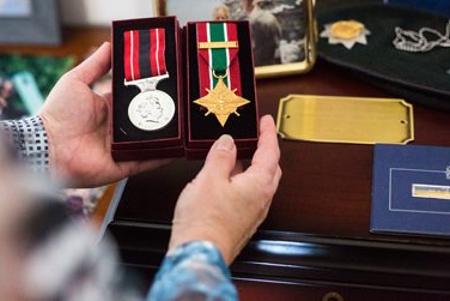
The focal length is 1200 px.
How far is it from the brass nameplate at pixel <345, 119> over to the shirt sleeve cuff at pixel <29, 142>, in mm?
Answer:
Roughly 283 millimetres in a straight line.
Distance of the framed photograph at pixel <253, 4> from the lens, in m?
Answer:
I'd say 1.119 metres.
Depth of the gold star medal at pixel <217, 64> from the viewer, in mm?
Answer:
Roughly 1023 millimetres from the viewpoint.
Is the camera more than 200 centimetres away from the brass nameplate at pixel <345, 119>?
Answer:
Nope
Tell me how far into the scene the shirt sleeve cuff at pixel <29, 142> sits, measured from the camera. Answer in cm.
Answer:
Maybe 102.2 centimetres.
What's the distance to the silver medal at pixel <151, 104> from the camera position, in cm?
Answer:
About 100.2 centimetres from the camera.
